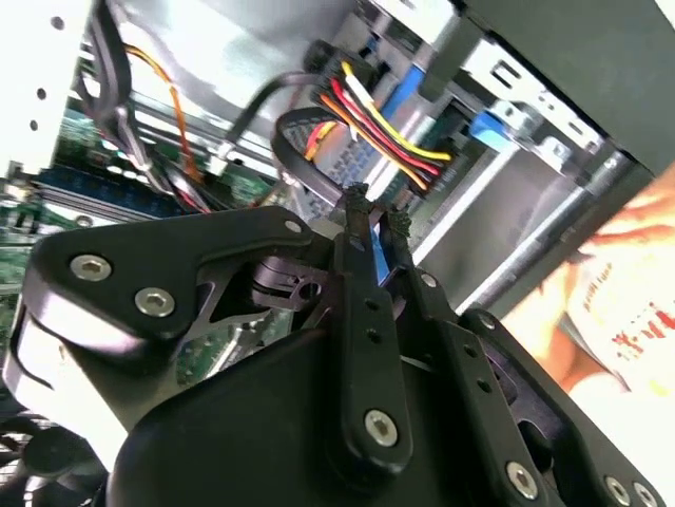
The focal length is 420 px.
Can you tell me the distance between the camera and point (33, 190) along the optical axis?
10.08 inches

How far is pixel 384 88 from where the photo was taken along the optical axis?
0.204 meters

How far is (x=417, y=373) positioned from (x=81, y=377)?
6.2 centimetres

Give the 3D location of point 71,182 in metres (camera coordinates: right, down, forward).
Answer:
(-0.162, -0.042, 0.254)

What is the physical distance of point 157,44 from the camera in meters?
0.253

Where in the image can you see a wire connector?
(382, 267)

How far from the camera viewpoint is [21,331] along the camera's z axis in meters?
0.070

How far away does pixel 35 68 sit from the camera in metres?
0.109

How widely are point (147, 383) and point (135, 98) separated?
0.823 feet

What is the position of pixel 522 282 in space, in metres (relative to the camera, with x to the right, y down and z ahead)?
(0.095, 0.016, 0.212)

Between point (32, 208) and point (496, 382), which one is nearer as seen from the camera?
point (496, 382)

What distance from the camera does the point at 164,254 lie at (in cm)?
8.0

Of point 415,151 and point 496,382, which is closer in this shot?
point 496,382

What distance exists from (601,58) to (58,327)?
0.567ft

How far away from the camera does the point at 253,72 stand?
27.8 centimetres

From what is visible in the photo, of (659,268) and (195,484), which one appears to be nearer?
(195,484)

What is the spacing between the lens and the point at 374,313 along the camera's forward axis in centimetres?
8.9

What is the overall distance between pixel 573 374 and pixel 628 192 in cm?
58.2
